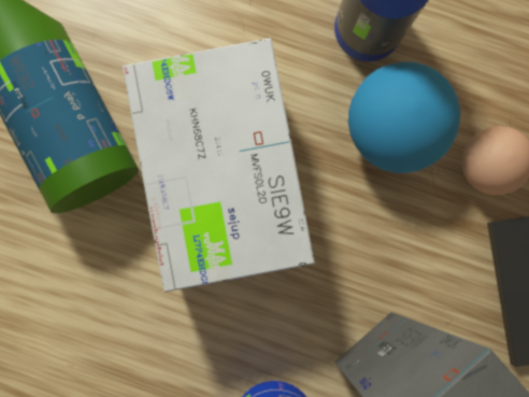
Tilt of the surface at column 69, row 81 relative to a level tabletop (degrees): 42
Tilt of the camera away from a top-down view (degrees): 5
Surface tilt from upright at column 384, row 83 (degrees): 47
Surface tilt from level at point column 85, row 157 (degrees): 16
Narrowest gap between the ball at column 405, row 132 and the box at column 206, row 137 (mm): 41
